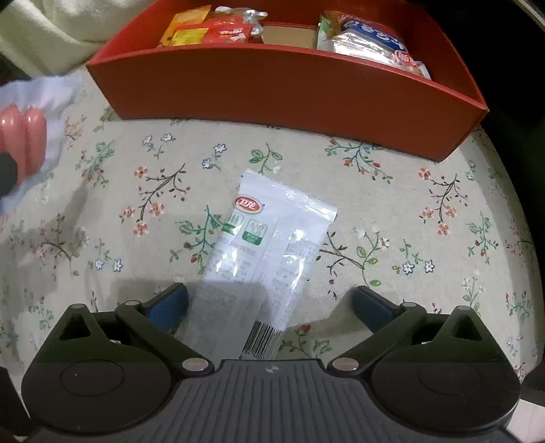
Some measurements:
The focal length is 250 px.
Taking depth into account, the surface at column 195, row 289 and the surface at column 398, row 216 are 13.5 centimeters apart.
Straight-line distance, the surface at column 213, row 249 to the surface at column 310, row 31: 26.0 centimeters.
With the surface at column 267, row 86 set to zero depth, the surface at column 310, row 31 sits at 8.6 centimeters.
The estimated depth of the surface at column 398, row 216 from the camera is 15.2 centimeters.
From the viewpoint of this photo, the surface at column 176, row 220 is 15.6 centimeters away.
Measured from the camera, the surface at column 458, row 285 is 13.8 centimeters away.
The distance from the surface at column 267, row 86 to the surface at column 176, row 220 is 10.1 centimeters.
The surface at column 195, row 289 appears at a camera distance of 14.3 centimeters.
